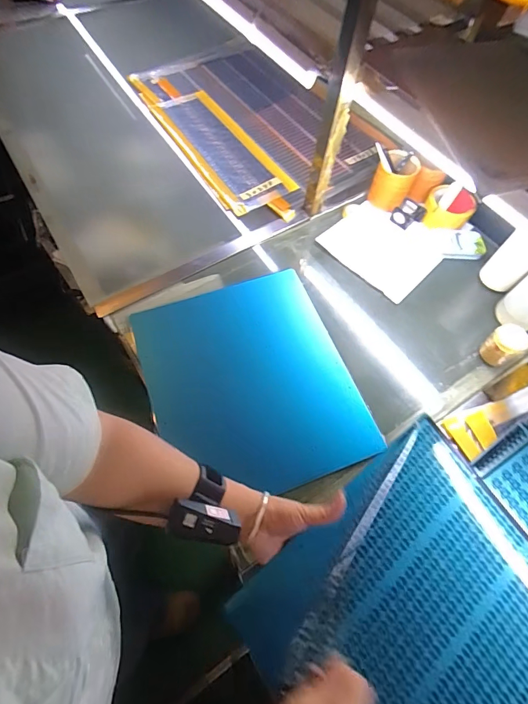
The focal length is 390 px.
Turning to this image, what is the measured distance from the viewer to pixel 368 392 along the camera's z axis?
0.70 metres

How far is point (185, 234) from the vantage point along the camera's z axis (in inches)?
39.33

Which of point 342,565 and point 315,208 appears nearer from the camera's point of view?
point 342,565

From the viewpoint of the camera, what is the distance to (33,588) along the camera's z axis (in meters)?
0.23

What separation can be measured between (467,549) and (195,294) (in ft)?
1.92

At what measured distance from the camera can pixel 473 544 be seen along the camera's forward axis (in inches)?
22.28

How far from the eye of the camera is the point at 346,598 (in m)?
0.51

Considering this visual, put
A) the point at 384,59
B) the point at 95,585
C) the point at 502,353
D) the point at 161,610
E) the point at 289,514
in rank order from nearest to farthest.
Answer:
the point at 95,585 < the point at 289,514 < the point at 384,59 < the point at 502,353 < the point at 161,610

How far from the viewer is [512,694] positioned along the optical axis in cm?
52.1

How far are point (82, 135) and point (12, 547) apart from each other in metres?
1.24

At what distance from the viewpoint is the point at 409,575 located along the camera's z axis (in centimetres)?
53.4

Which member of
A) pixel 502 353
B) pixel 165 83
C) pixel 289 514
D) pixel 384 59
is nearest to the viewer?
pixel 289 514

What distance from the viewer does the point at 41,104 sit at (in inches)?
41.85

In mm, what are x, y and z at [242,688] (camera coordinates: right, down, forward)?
(-49, 715, 904)

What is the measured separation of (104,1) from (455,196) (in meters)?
1.26

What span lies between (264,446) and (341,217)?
52.8 centimetres

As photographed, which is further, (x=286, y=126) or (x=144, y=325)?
(x=286, y=126)

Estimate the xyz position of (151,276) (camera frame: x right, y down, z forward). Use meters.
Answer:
(-0.227, -0.154, 0.774)

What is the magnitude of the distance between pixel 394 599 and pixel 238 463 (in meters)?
0.28

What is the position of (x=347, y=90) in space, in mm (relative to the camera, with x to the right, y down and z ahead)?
(137, -433, 624)

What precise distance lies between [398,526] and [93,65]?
5.813ft

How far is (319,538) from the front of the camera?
51.7 cm

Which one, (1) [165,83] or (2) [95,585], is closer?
(2) [95,585]
